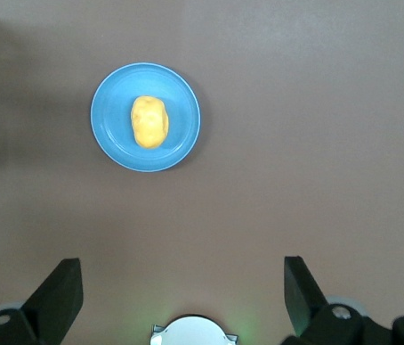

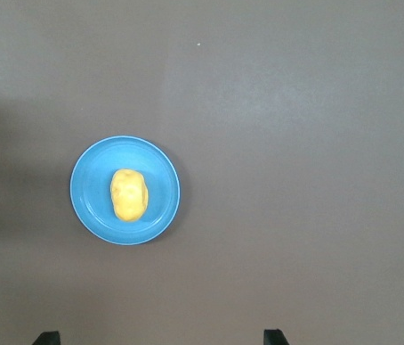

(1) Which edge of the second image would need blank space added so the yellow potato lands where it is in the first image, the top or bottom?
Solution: Bottom
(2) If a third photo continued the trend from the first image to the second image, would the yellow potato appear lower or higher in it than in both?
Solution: Lower
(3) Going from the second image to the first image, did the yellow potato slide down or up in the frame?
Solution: Up
